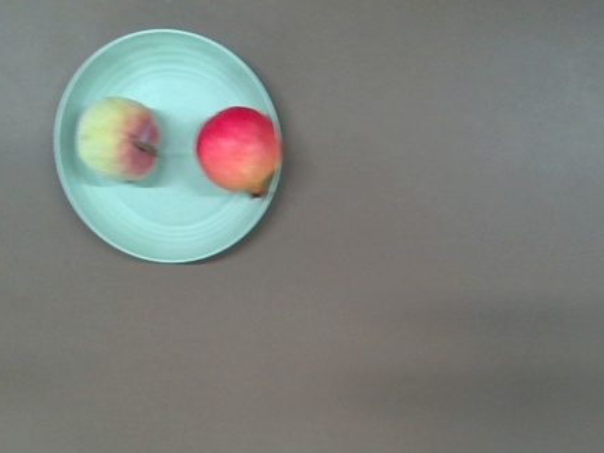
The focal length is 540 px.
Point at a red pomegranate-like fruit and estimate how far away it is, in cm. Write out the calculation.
Position in the image: (237, 142)
Opposite edges: (199, 131), (276, 165)
Size in the image = √((276 - 199)² + (165 - 131)²) = 84 px
Actual size ≈ 7.9 cm
Distance from the camera = focal length · actual size / size in the image = 540 · 7.9 / 84 = 50.8 cm
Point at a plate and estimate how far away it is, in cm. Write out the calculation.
Position in the image: (169, 216)
Opposite edges: (167, 29), (167, 261)
Size in the image = 261 - 29 = 232 px
Actual size ≈ 22.9 cm
Distance from the camera = focal length · actual size / size in the image = 540 · 22.9 / 232 = 53.3 cm
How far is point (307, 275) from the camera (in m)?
0.59
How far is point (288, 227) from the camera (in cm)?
57.8
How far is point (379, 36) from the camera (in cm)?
53.0
